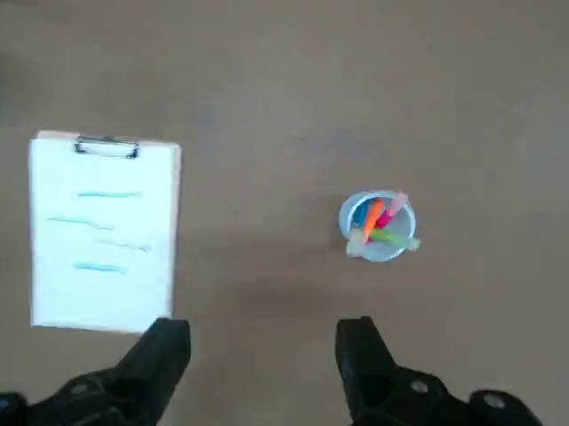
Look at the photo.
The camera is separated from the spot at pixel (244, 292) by twenty-two inches.
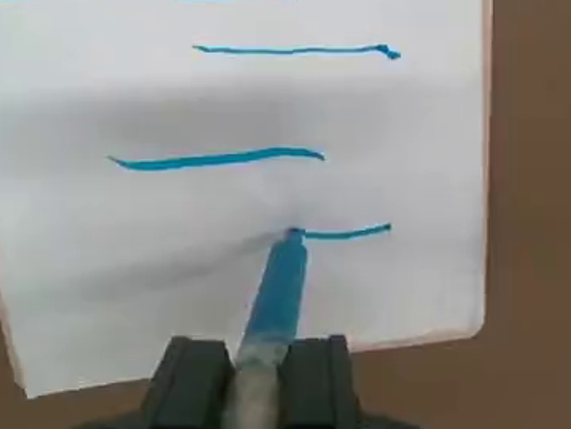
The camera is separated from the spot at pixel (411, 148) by ten inches.
